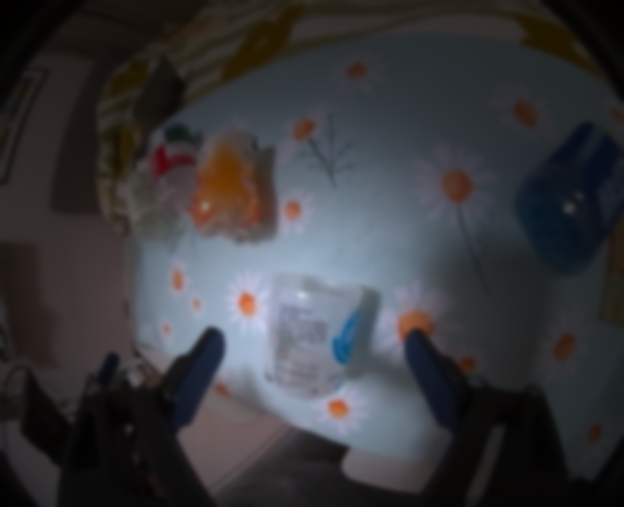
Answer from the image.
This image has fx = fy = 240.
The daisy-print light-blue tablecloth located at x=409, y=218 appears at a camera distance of 15 cm.
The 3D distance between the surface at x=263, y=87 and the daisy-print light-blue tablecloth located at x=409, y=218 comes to 20 cm.
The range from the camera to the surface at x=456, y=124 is 13 cm.
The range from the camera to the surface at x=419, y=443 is 15 cm.
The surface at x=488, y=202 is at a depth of 13 cm.
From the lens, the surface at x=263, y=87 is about 20 cm away.
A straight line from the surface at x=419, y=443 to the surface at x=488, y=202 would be 20 cm long.
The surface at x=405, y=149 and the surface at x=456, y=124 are 5 cm apart.
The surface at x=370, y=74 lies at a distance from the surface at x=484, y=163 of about 12 cm.
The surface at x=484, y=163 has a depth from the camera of 12 cm.
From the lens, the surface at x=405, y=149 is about 15 cm away.
